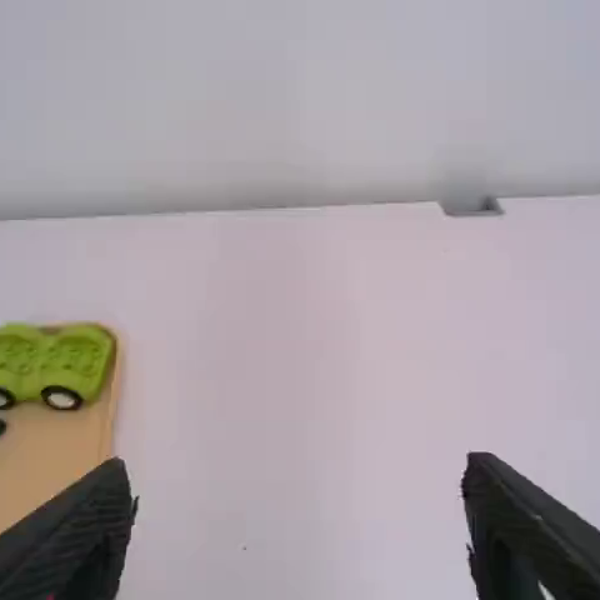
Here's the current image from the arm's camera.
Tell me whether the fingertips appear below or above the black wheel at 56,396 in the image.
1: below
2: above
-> 1
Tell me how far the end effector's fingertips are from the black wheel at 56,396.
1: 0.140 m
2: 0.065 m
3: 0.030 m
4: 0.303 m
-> 4
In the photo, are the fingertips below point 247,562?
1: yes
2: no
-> 2
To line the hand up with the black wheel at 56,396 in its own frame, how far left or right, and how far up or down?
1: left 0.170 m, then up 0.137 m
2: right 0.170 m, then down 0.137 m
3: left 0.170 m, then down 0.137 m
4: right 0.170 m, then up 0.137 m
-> 3
